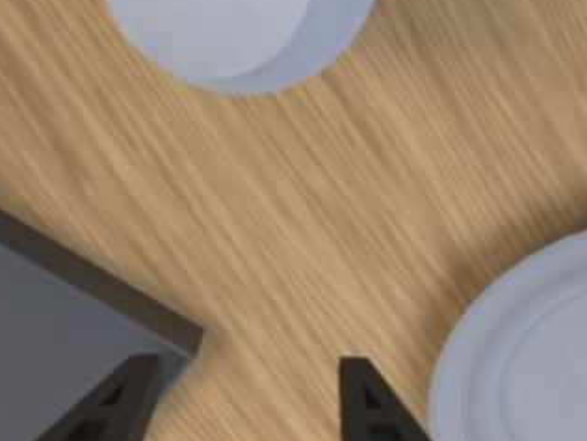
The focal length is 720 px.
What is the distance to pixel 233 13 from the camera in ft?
0.334

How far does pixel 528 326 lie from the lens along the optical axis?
9.92 inches

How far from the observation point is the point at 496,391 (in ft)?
0.867

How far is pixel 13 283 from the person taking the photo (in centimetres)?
26.1

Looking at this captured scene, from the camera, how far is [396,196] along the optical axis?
24.2 centimetres

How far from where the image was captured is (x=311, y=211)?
246mm

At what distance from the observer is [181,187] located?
245mm

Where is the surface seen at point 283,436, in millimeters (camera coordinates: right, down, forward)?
(-4, 85, 288)

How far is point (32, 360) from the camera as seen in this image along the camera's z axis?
27.4 cm

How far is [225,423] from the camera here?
286 mm
